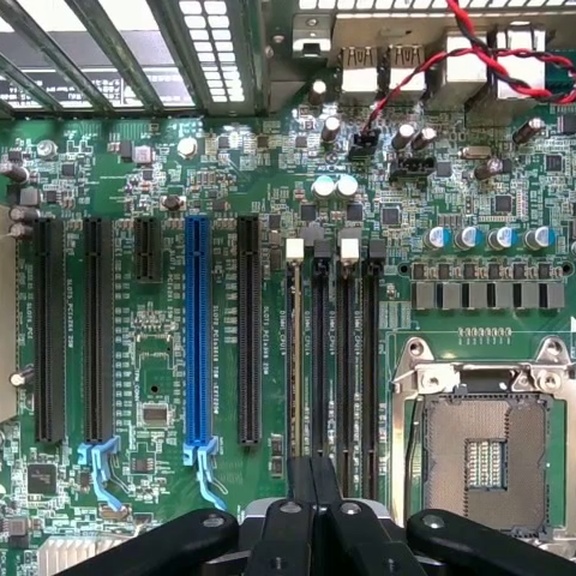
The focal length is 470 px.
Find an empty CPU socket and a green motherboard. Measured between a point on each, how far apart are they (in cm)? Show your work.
Empty CPU socket: at (486, 450), depth ≈ 19.3 cm
Green motherboard: at (163, 360), depth ≈ 19.7 cm
Offset in the image plane ≈ 13.8 cm
Depth offset = 19.7 - 19.3 = 0.4 cm
Total distance = sqrt(offset in the image plane^2 + depth offset^2) = sqrt(13.8^2 + 0.4^2) = 13.8 cm
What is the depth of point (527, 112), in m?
0.194
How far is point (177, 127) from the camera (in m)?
0.197
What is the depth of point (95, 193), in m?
0.197
